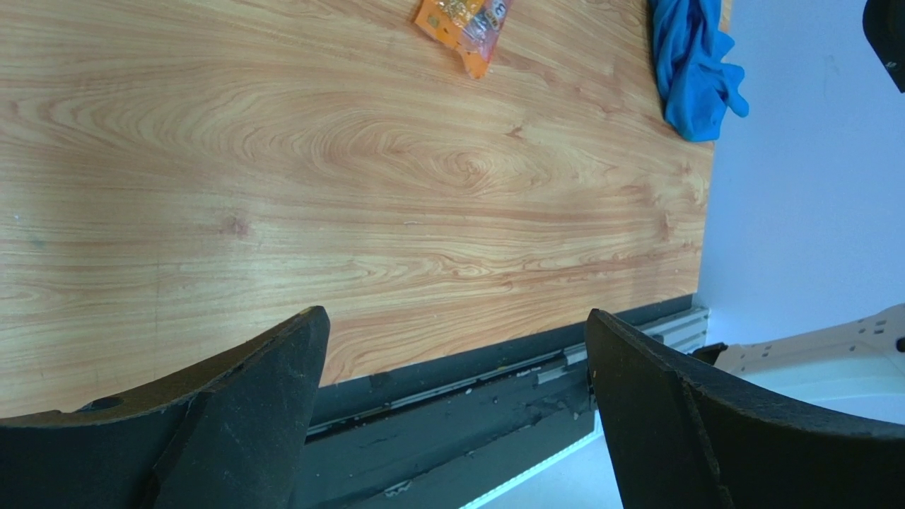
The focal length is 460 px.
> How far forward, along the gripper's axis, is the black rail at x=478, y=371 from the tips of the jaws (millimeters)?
124 millimeters or so.
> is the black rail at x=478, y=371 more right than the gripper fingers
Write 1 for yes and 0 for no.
1
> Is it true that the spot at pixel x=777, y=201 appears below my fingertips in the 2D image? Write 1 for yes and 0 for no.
0.
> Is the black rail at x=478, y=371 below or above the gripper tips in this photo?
In the photo, the black rail at x=478, y=371 is below the gripper tips.
